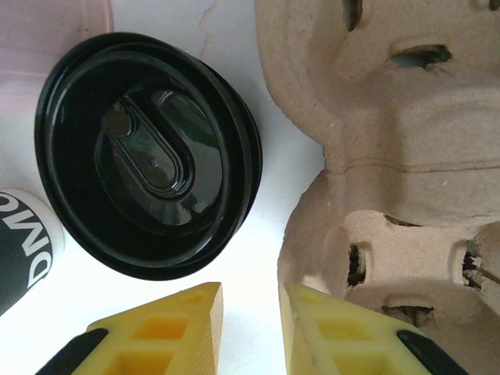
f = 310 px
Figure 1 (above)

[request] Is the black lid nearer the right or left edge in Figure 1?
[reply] left
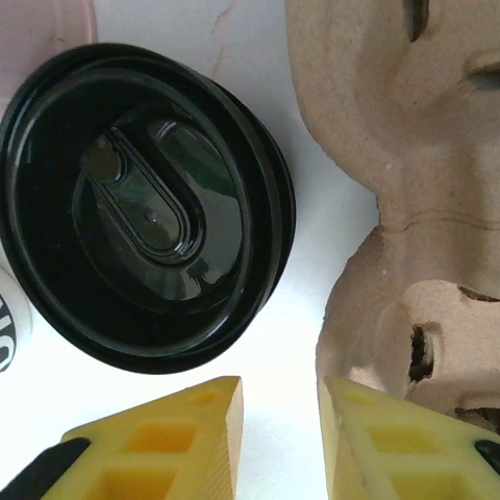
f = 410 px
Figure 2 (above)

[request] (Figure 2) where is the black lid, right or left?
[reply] left
